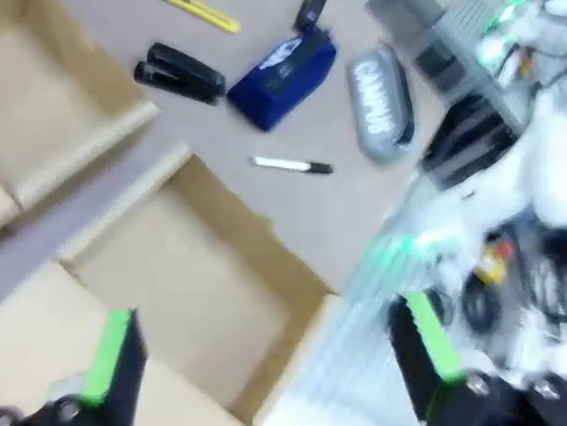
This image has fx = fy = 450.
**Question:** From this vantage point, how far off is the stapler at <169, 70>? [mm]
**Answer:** 549 millimetres or so.

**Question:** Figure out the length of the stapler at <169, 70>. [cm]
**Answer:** My estimate is 11.2 centimetres.

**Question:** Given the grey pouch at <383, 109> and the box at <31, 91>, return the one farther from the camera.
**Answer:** The grey pouch is more distant.

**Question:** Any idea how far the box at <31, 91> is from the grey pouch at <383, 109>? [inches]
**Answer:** Estimated: 22.5 inches.

